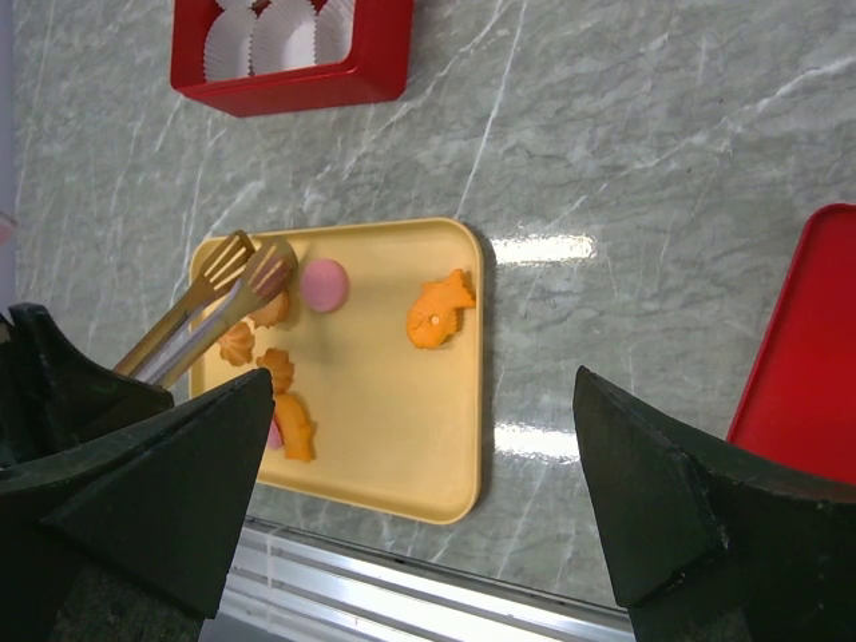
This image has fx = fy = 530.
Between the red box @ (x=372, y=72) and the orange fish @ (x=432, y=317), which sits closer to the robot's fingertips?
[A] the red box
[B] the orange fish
B
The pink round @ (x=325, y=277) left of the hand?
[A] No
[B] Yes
B
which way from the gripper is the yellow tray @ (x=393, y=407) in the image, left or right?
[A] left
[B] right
A
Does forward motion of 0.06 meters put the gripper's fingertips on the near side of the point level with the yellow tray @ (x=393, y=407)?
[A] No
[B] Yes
B
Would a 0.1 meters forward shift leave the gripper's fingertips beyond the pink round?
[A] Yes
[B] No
B
